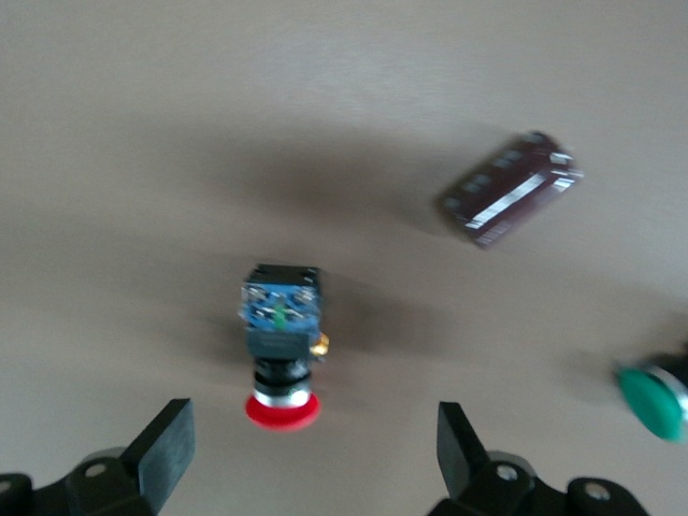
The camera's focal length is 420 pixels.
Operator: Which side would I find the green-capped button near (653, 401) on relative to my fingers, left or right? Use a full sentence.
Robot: Relative to the gripper, the green-capped button near (653, 401) is on the right.
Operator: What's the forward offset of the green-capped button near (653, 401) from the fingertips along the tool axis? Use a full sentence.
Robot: The axial distance from the jaws to the green-capped button near (653, 401) is 1.8 in.
